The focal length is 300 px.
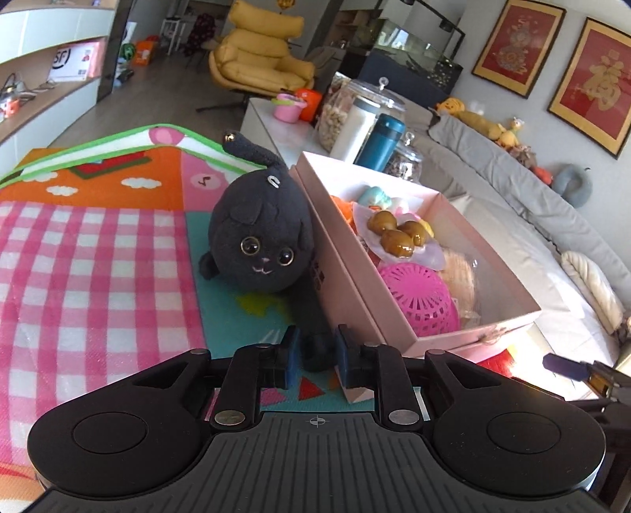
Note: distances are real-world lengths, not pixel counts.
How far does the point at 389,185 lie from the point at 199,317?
0.767ft

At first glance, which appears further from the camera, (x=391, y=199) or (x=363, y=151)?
(x=363, y=151)

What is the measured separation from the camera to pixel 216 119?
6.228 feet

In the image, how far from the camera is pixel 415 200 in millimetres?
333

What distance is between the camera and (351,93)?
2.683ft

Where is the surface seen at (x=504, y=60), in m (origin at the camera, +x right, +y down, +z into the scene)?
(1.633, -1.719, 1.715)

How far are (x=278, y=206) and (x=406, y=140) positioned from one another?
27.60 inches

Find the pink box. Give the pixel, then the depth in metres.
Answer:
(347,276), 0.169 metres

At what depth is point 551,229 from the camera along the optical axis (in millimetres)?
1364

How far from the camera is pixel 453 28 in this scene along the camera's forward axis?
75.88 inches

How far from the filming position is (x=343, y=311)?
170 mm

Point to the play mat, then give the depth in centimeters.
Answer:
(91, 256), 15.8 centimeters

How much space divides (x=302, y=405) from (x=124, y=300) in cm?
12.2

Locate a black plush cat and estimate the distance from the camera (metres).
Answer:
(260,232), 0.160 metres

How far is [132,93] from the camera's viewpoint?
185.7 centimetres

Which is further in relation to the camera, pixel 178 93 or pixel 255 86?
pixel 178 93

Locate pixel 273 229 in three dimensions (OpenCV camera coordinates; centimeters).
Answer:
(-2.4, -1.7, 16.2)

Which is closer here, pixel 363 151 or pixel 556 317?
pixel 363 151

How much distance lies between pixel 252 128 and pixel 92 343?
3.460 feet

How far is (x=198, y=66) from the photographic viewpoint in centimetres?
315.7
